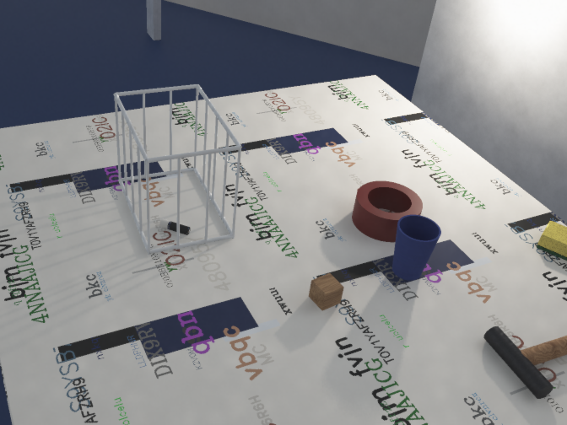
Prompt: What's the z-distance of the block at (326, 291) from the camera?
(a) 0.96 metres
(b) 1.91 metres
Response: (a) 0.96 metres

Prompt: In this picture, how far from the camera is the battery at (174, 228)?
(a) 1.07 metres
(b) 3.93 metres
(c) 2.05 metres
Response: (a) 1.07 metres

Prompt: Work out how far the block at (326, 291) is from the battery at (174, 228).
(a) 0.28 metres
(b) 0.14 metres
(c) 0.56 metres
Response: (a) 0.28 metres

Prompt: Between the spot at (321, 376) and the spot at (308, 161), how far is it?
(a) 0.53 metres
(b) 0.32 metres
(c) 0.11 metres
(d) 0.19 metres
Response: (a) 0.53 metres

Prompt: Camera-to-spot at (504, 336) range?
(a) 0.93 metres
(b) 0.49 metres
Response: (a) 0.93 metres

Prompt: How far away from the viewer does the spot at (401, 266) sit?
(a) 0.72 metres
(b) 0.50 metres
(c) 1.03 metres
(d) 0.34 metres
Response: (c) 1.03 metres

